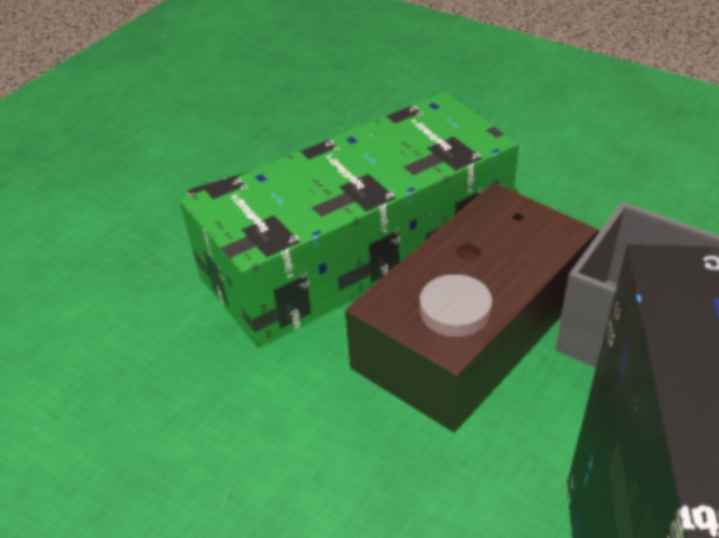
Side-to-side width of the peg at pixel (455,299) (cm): 3.1
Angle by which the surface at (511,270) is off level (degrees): 0
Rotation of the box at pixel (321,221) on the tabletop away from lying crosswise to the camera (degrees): 34
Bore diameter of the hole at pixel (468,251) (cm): 1.2
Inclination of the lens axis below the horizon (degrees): 43
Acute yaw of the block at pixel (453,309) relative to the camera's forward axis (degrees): 43
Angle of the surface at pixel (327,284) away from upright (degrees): 0
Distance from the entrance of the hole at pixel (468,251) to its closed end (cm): 0.5
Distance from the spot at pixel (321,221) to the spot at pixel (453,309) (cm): 8.2
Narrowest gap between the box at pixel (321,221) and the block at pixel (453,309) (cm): 0.6
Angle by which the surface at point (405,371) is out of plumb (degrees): 0
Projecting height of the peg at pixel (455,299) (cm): 0.7
